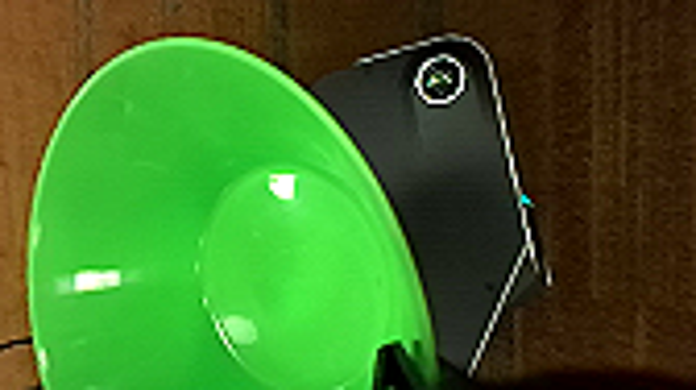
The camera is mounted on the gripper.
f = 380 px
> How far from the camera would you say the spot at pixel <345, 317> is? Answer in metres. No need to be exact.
0.16m from the camera.
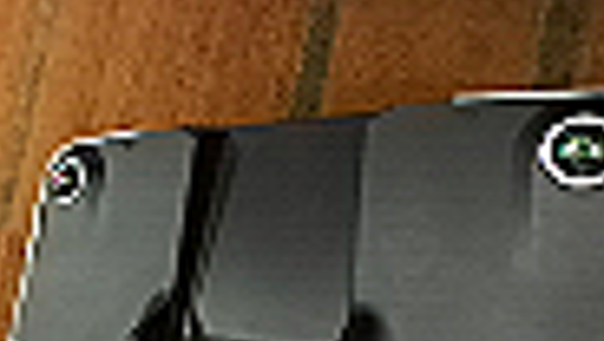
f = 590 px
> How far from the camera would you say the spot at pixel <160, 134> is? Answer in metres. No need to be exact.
0.65m from the camera.
